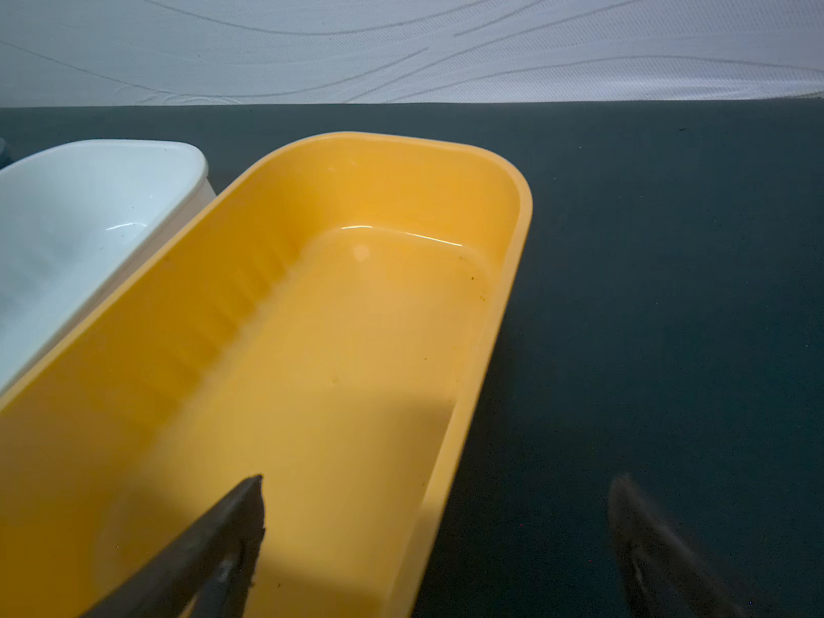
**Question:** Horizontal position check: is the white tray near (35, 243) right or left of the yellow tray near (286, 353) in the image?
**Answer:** left

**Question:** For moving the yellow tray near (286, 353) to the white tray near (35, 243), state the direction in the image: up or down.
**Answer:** up

